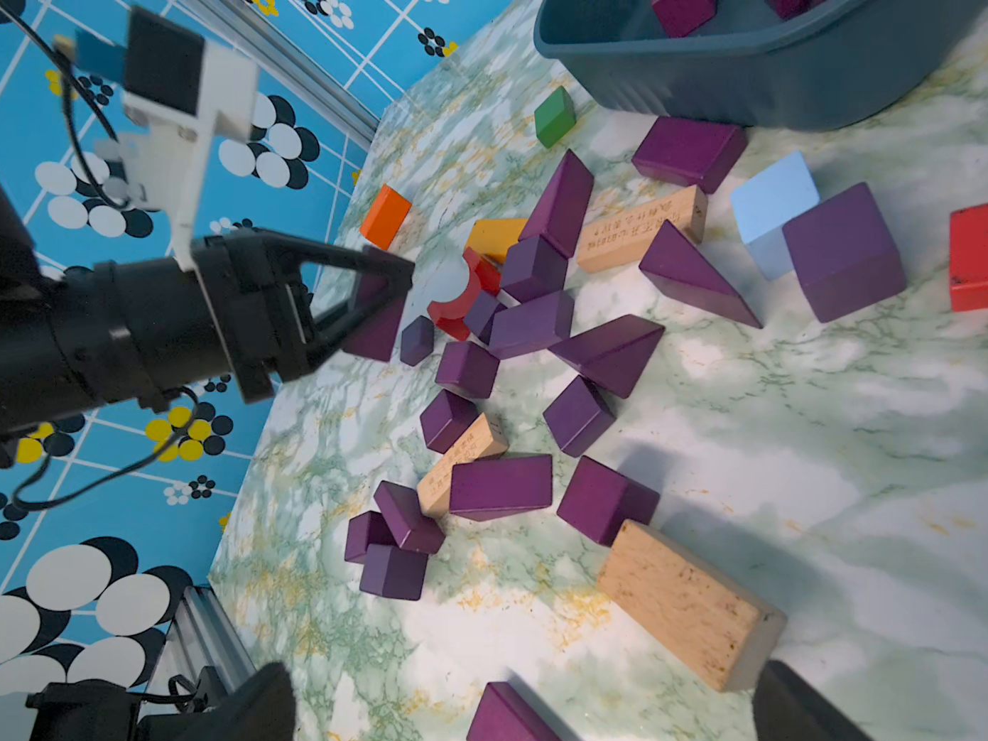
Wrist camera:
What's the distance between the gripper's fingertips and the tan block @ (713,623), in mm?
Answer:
Approximately 94 mm
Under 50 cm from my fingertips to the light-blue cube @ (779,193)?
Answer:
Yes
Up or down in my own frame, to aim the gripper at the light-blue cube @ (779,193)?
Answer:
Up
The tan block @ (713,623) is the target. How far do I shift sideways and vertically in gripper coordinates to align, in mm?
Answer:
Right by 67 mm; down by 41 mm
